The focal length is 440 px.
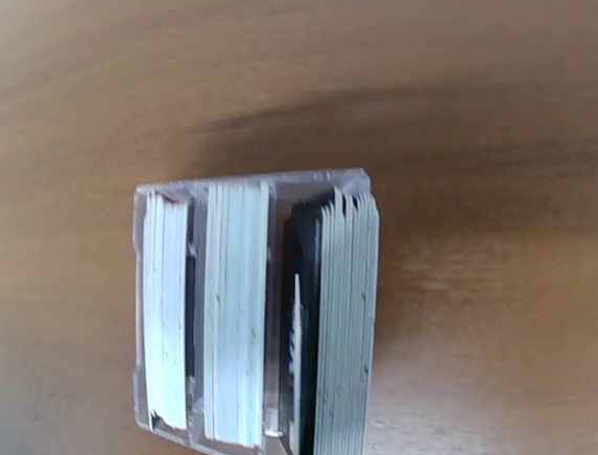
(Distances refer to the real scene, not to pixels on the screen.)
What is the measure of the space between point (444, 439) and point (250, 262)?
12.2cm

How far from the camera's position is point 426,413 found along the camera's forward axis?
177 mm

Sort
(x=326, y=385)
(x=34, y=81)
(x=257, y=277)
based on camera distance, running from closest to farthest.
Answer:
1. (x=326, y=385)
2. (x=257, y=277)
3. (x=34, y=81)

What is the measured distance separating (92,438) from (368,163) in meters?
0.24

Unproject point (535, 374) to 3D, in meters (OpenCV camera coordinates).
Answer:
(0.103, 0.063, 0.163)

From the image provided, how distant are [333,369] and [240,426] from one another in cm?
4.5

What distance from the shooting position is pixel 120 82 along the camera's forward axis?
0.784 feet

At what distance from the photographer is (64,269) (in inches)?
9.63

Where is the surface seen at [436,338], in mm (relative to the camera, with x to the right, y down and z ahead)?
(59, 47, 178)

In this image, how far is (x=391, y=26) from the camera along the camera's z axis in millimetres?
192

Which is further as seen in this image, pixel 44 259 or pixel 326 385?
pixel 44 259

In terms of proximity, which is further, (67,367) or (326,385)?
(67,367)

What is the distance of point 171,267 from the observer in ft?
0.50

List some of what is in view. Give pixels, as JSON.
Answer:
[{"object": "clear rack", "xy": [245, 180]}]

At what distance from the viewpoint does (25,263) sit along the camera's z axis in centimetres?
25.8

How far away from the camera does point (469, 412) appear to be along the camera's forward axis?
171 mm

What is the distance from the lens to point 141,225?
0.16 metres
